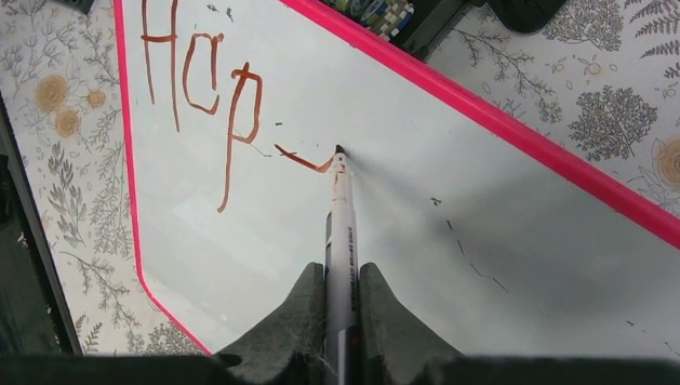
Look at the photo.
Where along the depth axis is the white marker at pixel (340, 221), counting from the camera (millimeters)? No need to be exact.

The distance from the camera to the white marker at pixel (340, 221) is 151 mm.

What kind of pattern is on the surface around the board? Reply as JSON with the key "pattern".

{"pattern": "plants and flowers"}

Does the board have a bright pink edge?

Yes, the board has a bright pink edge.

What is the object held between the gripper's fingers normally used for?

It is normally used for writing or drawing.

